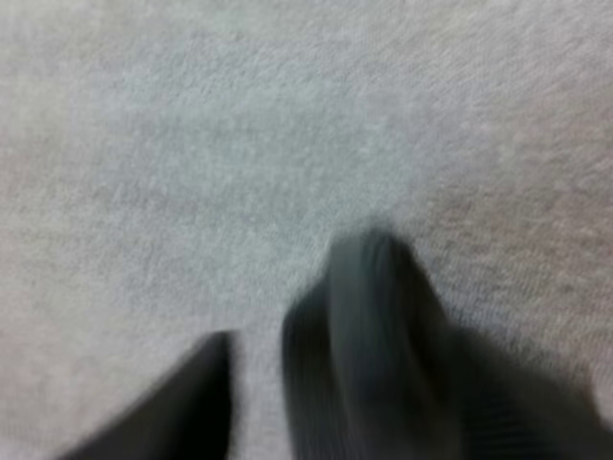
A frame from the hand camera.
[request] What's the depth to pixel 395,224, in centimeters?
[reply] 30.2 cm
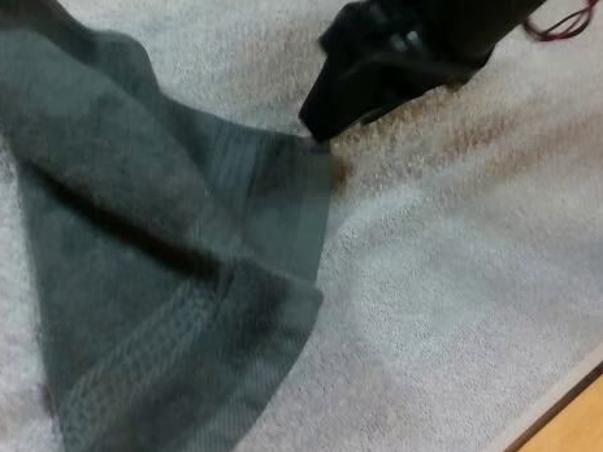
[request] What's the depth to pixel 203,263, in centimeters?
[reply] 40.0 cm
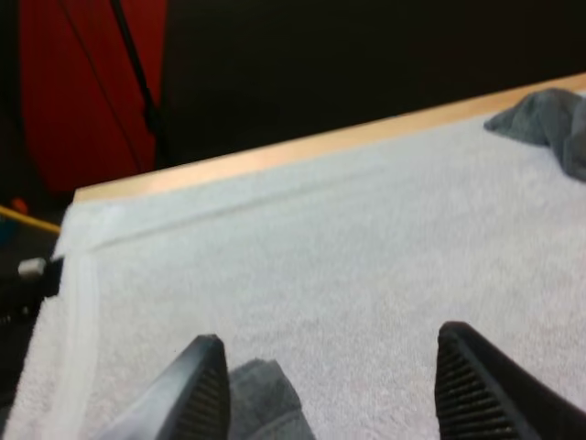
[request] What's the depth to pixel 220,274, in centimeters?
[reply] 41.2 cm
